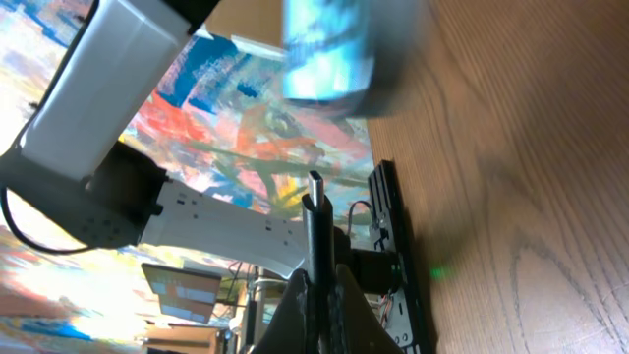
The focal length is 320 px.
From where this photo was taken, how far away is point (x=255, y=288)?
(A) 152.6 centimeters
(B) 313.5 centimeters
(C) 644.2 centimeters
A
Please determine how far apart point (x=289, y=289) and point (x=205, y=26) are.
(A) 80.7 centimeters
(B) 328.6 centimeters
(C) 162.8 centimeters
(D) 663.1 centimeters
A
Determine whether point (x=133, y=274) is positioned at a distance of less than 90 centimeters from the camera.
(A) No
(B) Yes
A
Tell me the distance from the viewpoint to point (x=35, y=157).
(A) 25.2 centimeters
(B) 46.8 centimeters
A
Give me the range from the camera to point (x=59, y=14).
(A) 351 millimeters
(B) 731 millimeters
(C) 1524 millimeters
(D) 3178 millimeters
B
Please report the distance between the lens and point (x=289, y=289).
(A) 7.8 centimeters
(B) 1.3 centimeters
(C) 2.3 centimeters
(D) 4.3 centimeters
A
